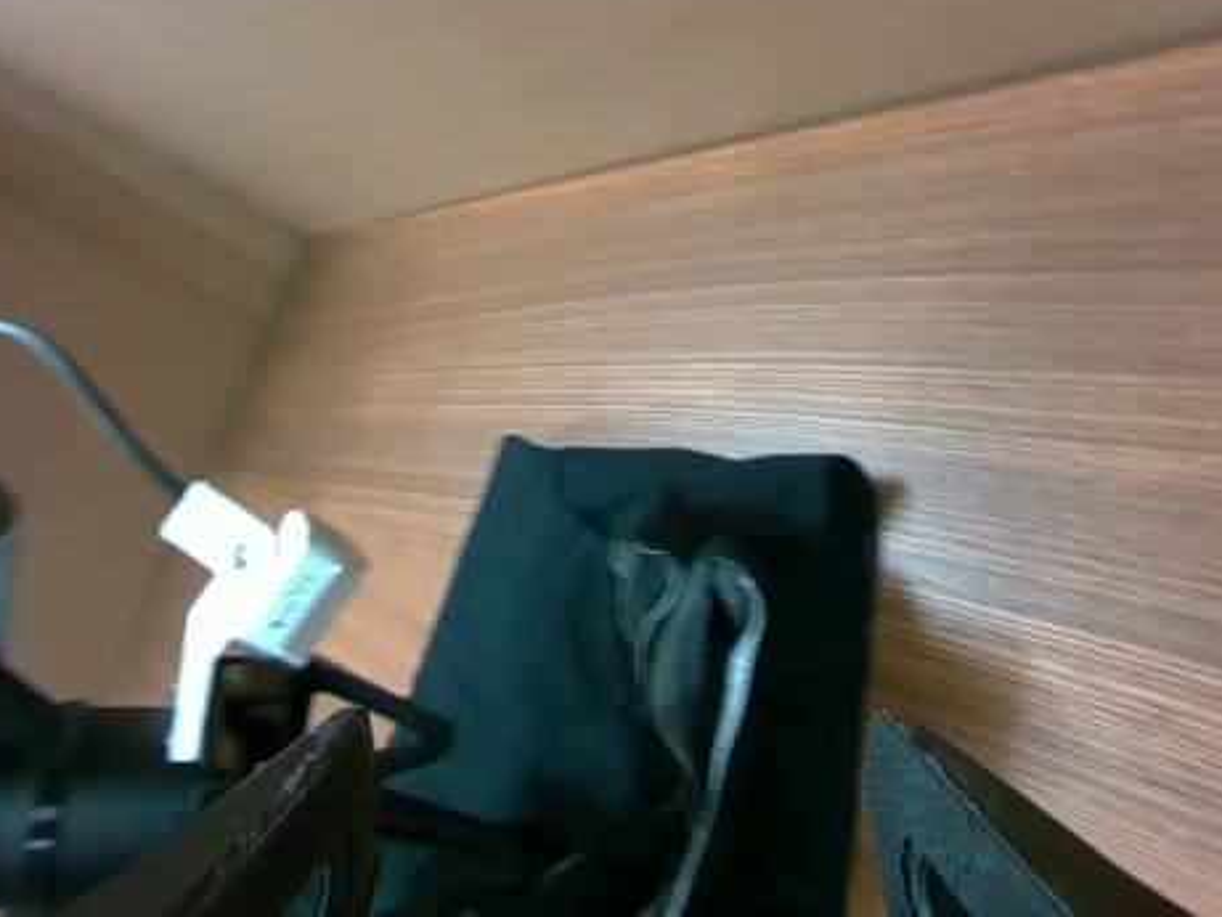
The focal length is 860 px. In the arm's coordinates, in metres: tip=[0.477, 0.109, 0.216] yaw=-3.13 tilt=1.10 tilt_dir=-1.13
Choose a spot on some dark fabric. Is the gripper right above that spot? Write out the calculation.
Dark fabric: at (557, 761)
Where the gripper would land: (1142, 861)
Offset right in the image ≈ -0.223 m
Offset up in the image ≈ 0.048 m
Image right, in the arm's axes = (cos(yaw), sin(yaw)) = (cos(-3.13), sin(-3.13)) = (-1.000, -0.012)
Image up, in the arm's axes = (-sin(yaw), cos(yaw)) = (0.012, -1.000)
Move = offset right × image right + offset up × image up = -0.223 × (-1.000, -0.012) + 0.048 × (0.012, -1.000) = (0.224, -0.045) m
Goal = tip + move = (0.477, 0.109) + (0.224, -0.045) = (0.701, 0.064) m
Distance to move = √(0.224² + (-0.045)²) = 0.228 m
Lined up (within 0.02 m)? 0.228 ≥ 0.02, so no
